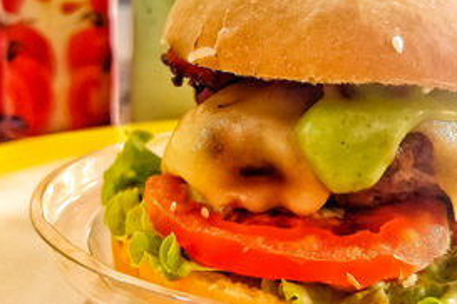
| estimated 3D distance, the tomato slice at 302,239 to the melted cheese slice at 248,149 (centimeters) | 3.0 |
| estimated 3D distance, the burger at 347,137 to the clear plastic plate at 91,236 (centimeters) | 9.9 |
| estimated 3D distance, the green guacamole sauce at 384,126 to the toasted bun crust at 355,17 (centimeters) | 2.9 |
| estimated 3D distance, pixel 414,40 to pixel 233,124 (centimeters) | 5.3 |
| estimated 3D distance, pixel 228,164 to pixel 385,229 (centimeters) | 4.5 |
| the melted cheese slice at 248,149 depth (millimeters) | 297 |
